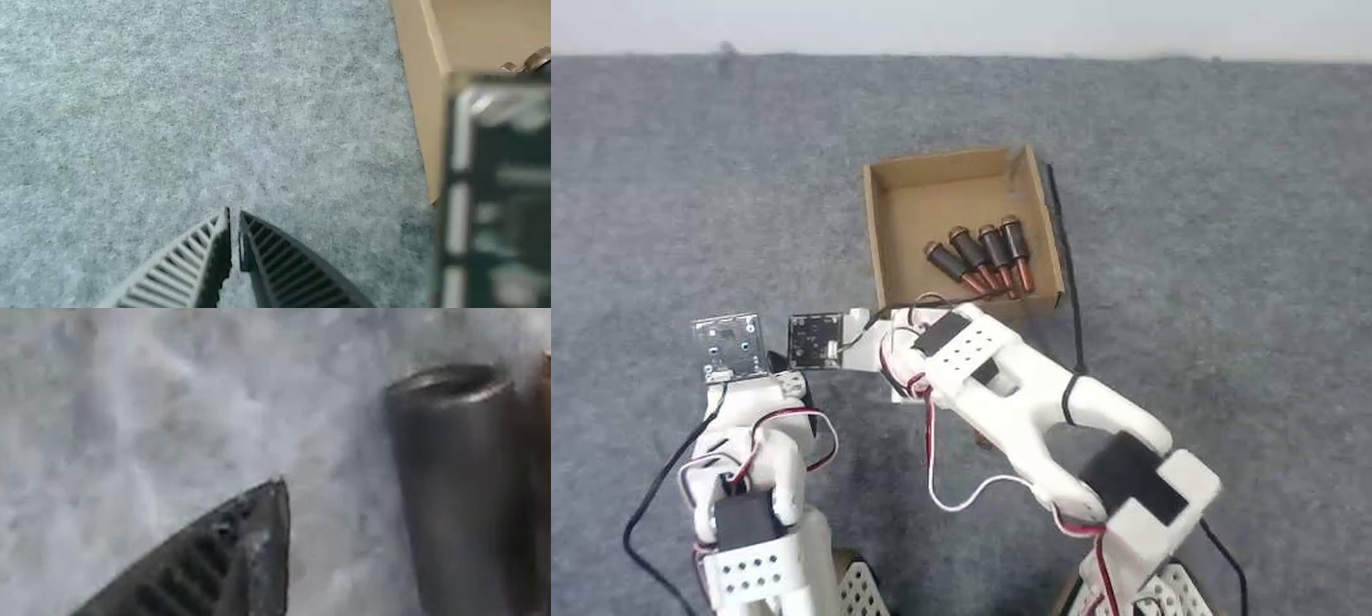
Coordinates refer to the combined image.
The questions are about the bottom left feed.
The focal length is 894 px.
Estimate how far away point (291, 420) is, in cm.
13.1
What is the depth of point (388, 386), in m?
0.134
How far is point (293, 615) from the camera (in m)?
0.137
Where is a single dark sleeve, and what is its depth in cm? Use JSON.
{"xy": [464, 491], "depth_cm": 12.8}
